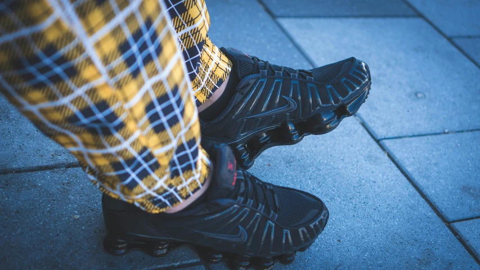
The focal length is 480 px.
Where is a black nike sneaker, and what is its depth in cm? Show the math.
Pixel: (285, 103)
Edge pixels: (202, 129), (369, 78)
Size in the image = √((369 - 202)² + (129 - 78)²) = 175 px
True size ≈ 25.4 cm
Depth = focal length · true size / size in the image = 480 · 25.4 / 175 = 69.7 cm
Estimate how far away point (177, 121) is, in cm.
48.8
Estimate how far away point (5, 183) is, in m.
0.664
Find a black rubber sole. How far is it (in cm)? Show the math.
Pixel: (295, 131)
Edge pixels: (235, 156), (367, 97)
Size in the image = √((367 - 235)² + (156 - 97)²) = 145 px
True size ≈ 21.5 cm
Depth = focal length · true size / size in the image = 480 · 21.5 / 145 = 71.2 cm
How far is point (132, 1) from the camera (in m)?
0.432
